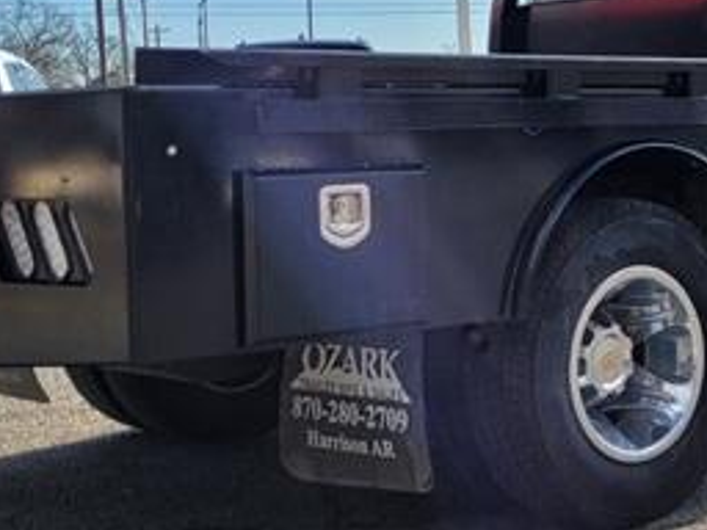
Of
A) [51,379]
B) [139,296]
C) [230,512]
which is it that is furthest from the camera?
[51,379]

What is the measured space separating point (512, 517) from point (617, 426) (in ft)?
1.28

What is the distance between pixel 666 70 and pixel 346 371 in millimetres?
1233

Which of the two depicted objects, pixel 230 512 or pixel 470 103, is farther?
pixel 230 512

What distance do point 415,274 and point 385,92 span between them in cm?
44

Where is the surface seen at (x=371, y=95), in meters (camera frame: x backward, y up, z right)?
(-3.61, 0.39, 0.04)

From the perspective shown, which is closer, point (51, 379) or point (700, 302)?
point (700, 302)

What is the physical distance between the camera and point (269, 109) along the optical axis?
3442mm

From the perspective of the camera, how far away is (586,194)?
4165 mm

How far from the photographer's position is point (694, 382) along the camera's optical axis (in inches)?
172

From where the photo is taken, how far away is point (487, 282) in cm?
386

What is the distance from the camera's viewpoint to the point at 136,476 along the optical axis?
5.30m

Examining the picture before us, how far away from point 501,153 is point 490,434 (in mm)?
736

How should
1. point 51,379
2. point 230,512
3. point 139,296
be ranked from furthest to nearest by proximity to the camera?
point 51,379 → point 230,512 → point 139,296

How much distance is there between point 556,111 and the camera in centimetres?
400

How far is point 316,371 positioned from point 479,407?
0.43m

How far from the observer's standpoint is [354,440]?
156 inches

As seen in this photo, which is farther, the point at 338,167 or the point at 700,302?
the point at 700,302

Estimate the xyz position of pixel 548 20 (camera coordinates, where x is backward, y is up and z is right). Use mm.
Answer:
(-6668, 1059, 840)

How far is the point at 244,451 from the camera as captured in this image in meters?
5.61

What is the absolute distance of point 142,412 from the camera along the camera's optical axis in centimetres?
558

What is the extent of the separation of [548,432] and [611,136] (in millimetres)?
814

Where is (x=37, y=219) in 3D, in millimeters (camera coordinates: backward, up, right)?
(-3499, 103, -682)
